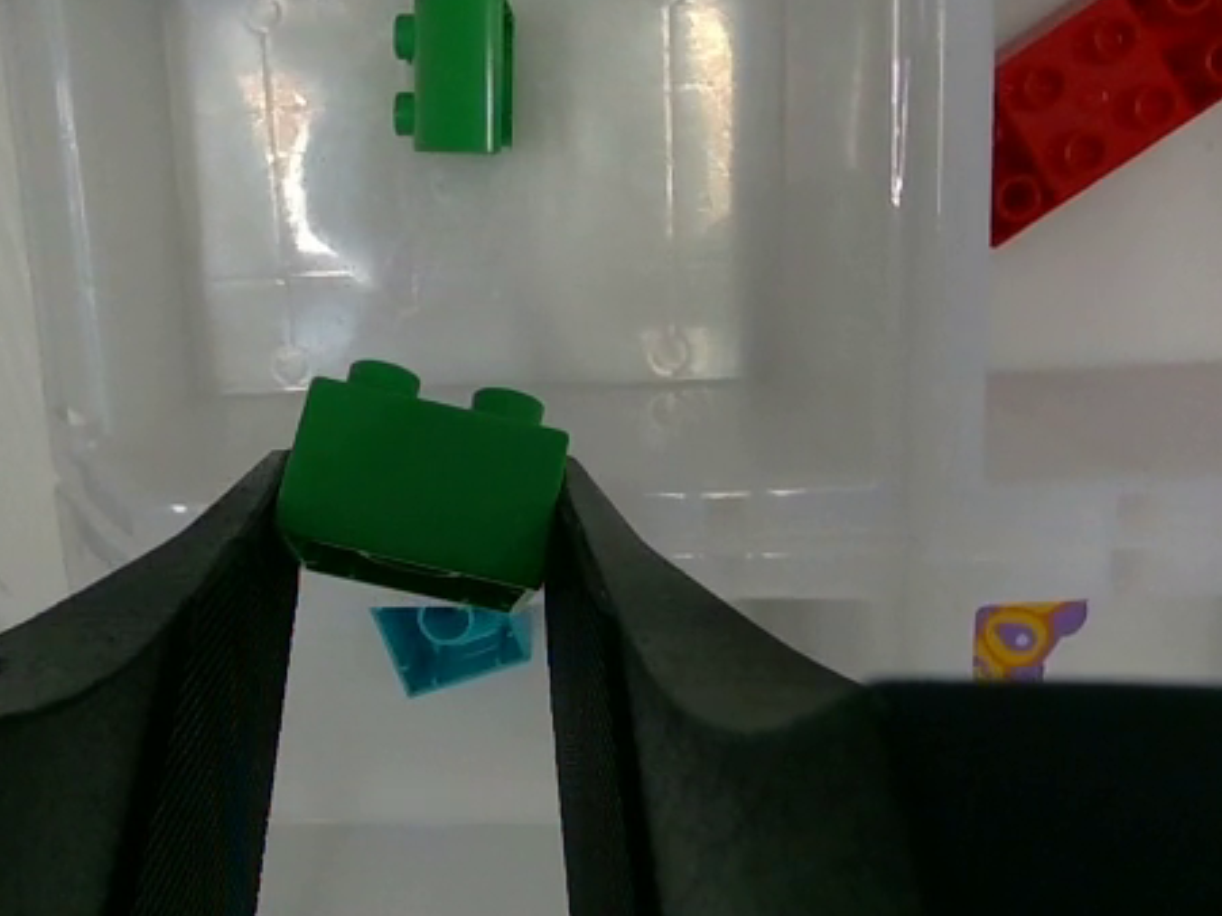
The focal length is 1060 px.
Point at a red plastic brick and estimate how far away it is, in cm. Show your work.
Pixel: (1147, 50)
Opposite edges: (1047, 23), (1134, 156)
Size in the image = sqrt((1134 - 1047)^2 + (156 - 23)^2) = 159 px
Actual size: about 3.3 cm
Depth = focal length * actual size / size in the image = 1060 * 3.3 / 159 = 22.0 cm
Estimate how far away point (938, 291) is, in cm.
16.7
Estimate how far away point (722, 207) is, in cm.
24.8
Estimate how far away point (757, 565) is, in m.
0.183
